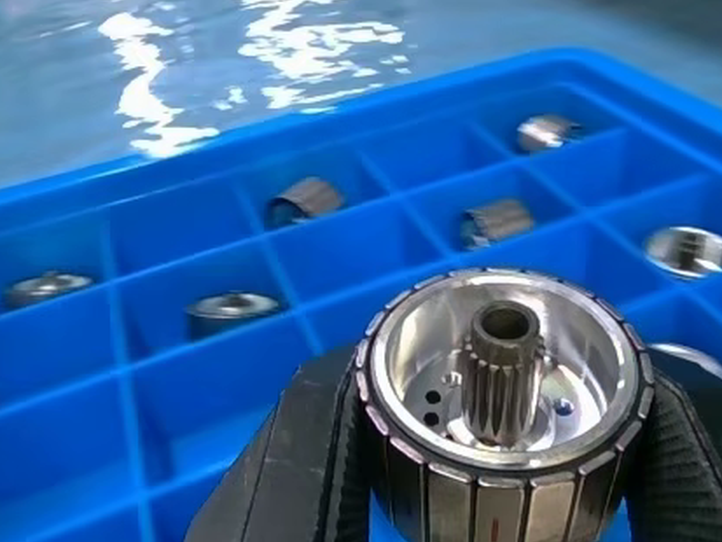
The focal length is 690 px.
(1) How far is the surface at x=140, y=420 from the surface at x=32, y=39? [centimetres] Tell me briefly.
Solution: About 61.2 cm.
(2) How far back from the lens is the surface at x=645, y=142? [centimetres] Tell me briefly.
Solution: Maybe 27.0 cm.
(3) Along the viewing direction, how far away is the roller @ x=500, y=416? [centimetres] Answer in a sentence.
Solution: The camera is 7.9 cm from the roller @ x=500, y=416.
